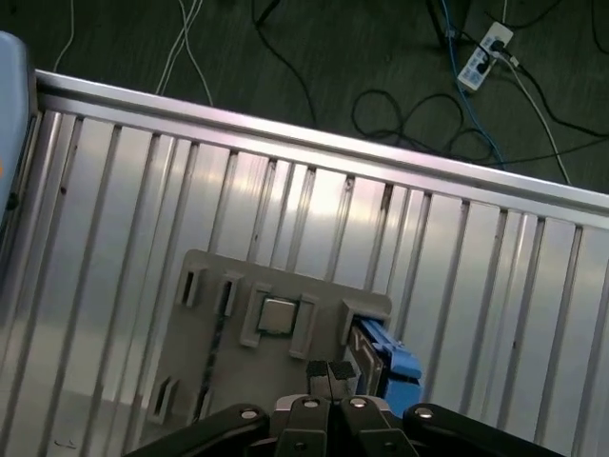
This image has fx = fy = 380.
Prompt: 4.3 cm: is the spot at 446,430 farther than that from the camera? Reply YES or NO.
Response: YES

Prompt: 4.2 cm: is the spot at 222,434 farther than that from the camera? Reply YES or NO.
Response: YES

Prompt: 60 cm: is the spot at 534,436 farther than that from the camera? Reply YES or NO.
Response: NO

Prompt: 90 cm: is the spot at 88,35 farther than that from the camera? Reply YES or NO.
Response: YES

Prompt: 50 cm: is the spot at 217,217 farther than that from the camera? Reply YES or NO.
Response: NO

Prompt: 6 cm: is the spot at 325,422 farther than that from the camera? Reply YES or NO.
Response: YES

